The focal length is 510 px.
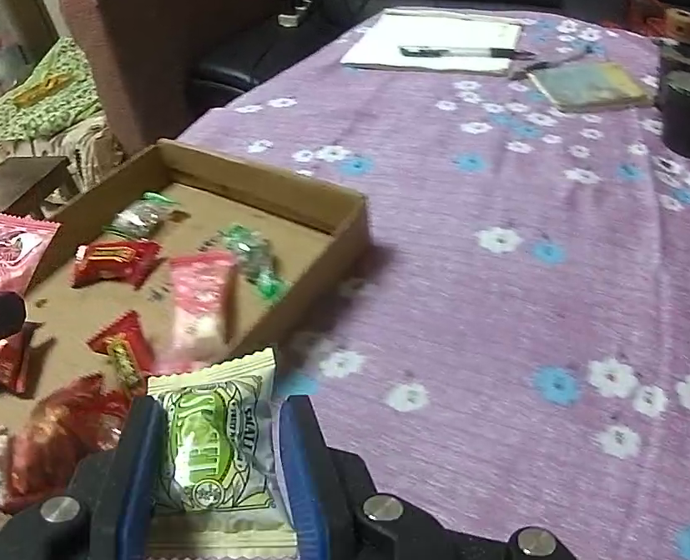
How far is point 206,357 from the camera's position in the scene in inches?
9.70

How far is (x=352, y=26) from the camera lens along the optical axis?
148.2 cm

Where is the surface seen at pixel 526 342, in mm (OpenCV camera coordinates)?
(94, 31, 249)

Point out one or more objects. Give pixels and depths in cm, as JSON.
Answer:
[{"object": "green packet", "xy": [214, 441], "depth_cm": 10.1}]

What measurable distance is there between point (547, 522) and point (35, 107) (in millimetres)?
2373

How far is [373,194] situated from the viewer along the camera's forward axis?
35.6cm

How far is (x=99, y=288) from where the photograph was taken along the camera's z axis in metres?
0.315

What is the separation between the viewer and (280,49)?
4.415 ft

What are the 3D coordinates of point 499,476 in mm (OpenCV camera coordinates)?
(69, 81, 201)

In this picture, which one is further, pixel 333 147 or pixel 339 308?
pixel 333 147

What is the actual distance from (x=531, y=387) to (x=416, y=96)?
321mm

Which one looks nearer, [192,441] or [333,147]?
[192,441]

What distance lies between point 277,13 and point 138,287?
152.1cm

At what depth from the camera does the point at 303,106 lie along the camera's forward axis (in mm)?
469

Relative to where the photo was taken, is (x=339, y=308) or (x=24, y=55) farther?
(x=24, y=55)

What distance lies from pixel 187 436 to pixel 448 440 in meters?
0.145

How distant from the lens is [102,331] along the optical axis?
261 millimetres

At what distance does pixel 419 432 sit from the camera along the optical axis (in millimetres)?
222
